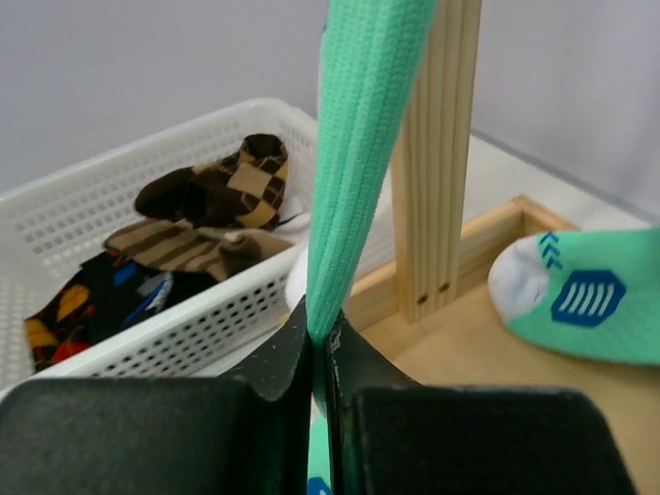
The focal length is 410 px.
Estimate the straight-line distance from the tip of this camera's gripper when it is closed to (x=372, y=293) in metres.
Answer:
0.164

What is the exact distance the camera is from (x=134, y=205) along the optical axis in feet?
1.121

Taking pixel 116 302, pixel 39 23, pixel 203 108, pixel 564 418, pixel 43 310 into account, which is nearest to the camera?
pixel 564 418

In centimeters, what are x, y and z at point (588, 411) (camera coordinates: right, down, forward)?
(2.2, 1.4, 3.4)

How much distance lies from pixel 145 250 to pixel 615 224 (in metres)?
0.428

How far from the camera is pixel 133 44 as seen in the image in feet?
1.529

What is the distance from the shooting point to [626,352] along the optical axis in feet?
0.797

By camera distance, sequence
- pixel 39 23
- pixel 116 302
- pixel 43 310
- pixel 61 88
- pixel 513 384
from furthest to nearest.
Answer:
pixel 61 88, pixel 39 23, pixel 43 310, pixel 116 302, pixel 513 384

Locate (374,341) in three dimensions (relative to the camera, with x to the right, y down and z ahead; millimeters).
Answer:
(36, 72, 321)

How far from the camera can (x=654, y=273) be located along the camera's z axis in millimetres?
240

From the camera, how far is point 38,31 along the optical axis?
42.0 cm

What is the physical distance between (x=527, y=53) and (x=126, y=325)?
0.477m

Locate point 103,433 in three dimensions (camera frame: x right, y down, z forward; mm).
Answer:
(-18, 14, 32)

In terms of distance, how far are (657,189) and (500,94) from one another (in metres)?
0.203

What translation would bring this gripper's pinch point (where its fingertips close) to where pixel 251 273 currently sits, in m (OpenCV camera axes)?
(-0.046, -0.006, 0.106)

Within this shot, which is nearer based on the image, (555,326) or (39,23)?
(555,326)

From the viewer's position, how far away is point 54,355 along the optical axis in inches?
12.81

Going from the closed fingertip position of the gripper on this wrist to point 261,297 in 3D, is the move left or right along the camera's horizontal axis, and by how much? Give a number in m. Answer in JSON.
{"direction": "left", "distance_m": 0.046}

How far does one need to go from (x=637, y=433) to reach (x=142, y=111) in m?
0.579

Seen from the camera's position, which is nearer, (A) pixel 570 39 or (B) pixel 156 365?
(B) pixel 156 365

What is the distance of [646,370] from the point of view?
0.888 feet

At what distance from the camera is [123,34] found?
456 millimetres

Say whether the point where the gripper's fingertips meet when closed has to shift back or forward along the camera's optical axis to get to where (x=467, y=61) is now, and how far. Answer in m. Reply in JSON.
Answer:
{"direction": "forward", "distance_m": 0.053}

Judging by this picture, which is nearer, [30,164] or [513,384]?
[513,384]

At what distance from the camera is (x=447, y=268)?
0.303m

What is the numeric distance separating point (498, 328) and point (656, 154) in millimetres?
235

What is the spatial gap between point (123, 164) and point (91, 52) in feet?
0.488
